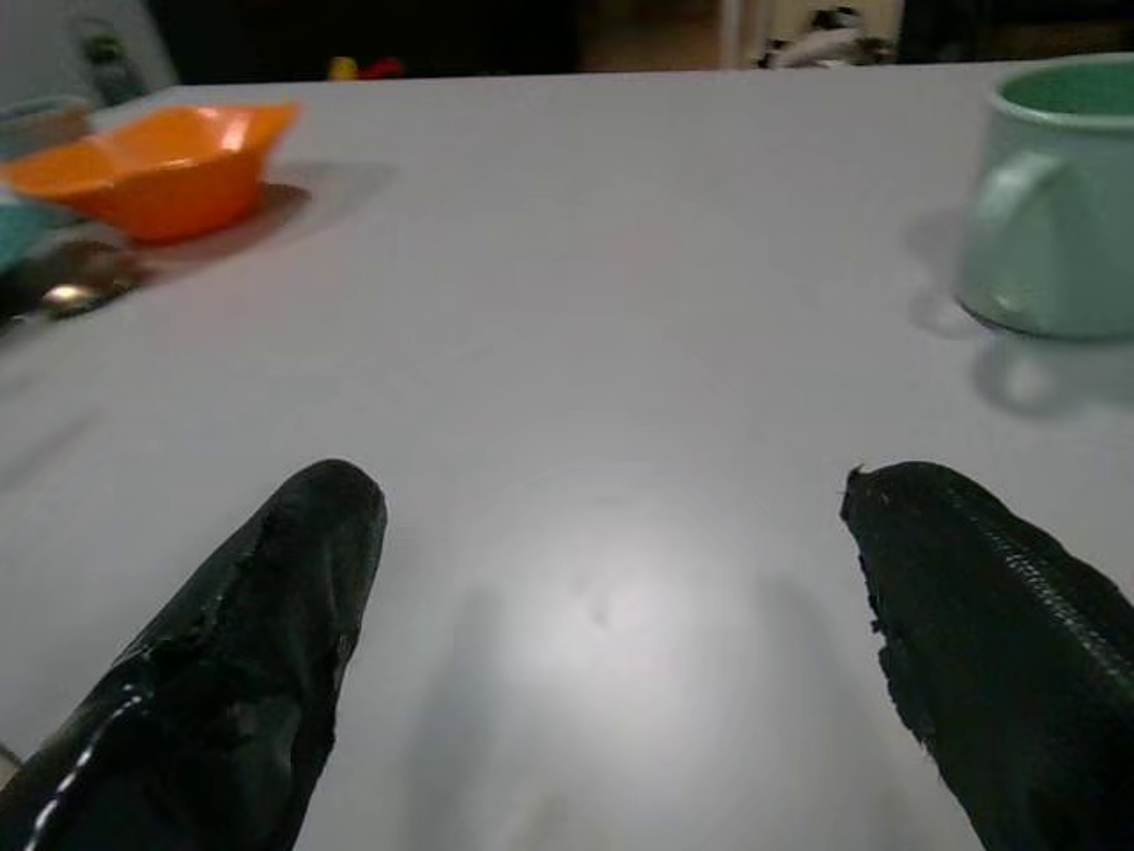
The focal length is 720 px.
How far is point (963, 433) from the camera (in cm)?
21.7
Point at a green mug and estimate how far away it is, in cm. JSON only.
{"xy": [1056, 194], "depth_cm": 22.0}
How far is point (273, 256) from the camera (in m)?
0.401
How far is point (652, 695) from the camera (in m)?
0.166
